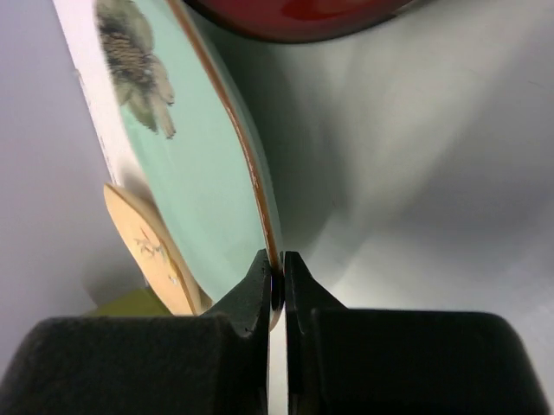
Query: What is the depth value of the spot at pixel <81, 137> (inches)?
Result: 16 inches
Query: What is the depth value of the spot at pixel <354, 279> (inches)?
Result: 6 inches
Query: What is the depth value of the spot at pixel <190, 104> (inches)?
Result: 7 inches
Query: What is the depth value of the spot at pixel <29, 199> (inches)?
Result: 16 inches
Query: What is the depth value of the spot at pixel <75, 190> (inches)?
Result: 17 inches
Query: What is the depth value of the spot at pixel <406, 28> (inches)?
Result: 4 inches
